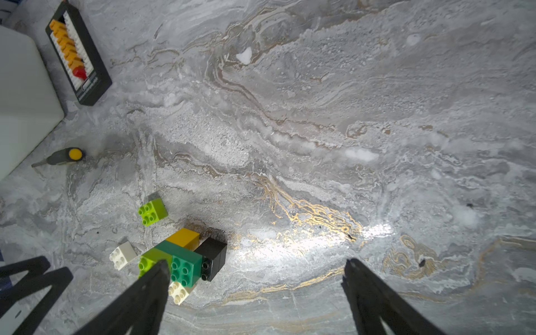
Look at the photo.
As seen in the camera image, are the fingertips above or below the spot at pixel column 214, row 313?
In the camera image, the fingertips are above the spot at pixel column 214, row 313.
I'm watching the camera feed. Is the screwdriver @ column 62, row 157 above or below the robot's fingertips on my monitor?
In the image, the screwdriver @ column 62, row 157 is above the robot's fingertips.
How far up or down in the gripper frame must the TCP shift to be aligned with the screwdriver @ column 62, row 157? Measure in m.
It's 0.051m down.
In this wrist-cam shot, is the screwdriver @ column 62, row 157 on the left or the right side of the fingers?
From what I can see, left.
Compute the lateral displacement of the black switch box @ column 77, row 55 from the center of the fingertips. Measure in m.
From here, 0.305m left.
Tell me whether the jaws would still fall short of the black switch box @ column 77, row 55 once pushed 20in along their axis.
no
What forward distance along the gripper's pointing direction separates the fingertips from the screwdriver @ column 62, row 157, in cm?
About 23.9cm, forward only.
